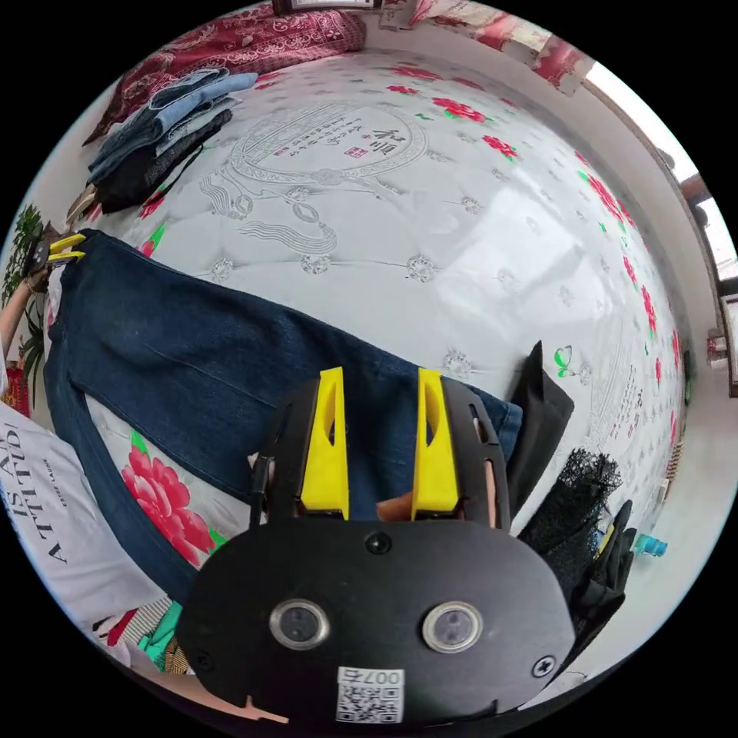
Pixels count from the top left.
Estimate depth: point (460, 271).
21.3 cm

What's the depth of point (257, 364) in this frame?
19.1 cm

At what distance from the camera does point (226, 469) appear?
18.8 cm

Range to point (281, 220)?
20.6 cm

i need the depth for point (513, 490)
18.8 cm

